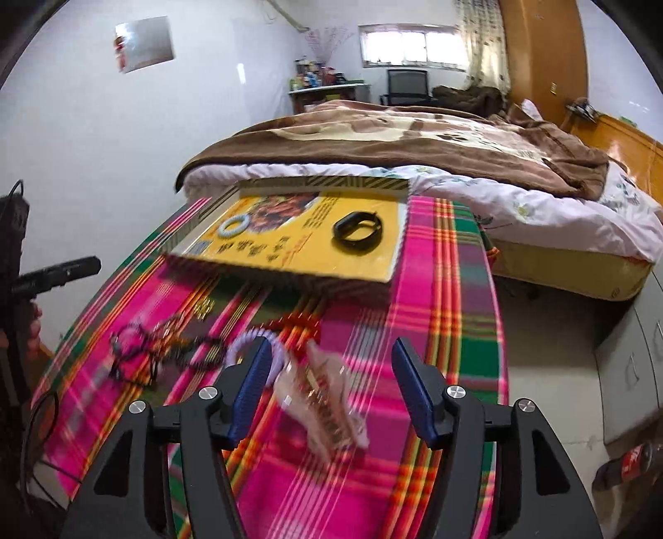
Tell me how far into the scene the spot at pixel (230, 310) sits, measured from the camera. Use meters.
The depth is 0.26 m.

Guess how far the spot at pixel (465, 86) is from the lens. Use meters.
I'd estimate 1.68 m.

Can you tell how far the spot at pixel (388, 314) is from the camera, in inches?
9 in from the camera.

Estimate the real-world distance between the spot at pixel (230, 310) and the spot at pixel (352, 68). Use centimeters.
Somewhere around 296 cm.

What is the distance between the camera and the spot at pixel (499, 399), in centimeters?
It's 15 cm away.

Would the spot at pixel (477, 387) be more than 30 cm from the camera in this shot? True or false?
False.

